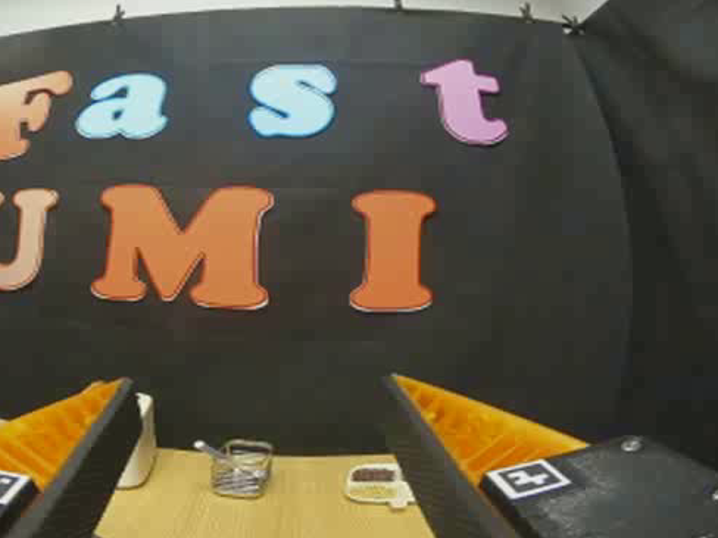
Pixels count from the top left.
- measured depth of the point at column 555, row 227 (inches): 38.7
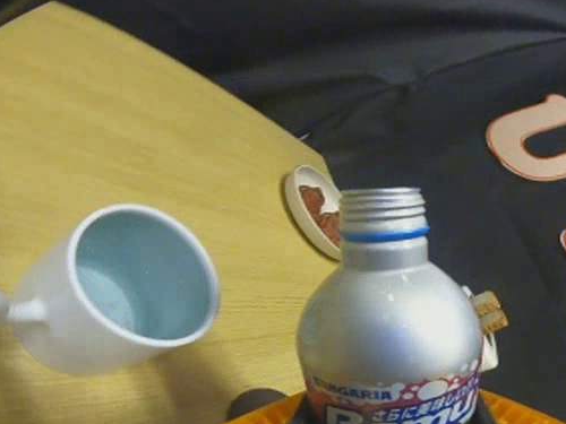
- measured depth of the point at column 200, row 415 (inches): 8.5
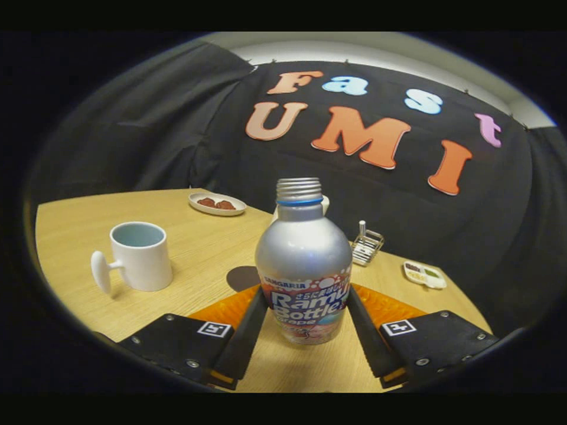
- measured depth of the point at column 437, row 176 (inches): 22.8
